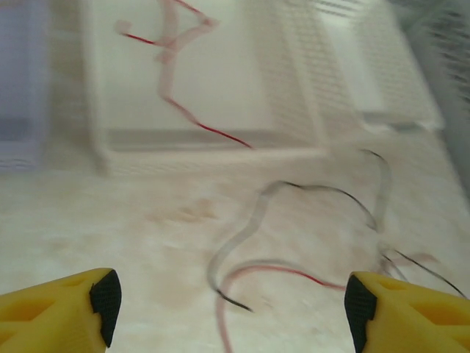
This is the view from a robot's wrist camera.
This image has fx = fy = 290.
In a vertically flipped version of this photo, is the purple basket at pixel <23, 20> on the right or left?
Left.
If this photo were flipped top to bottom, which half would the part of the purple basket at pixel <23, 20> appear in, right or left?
Left.
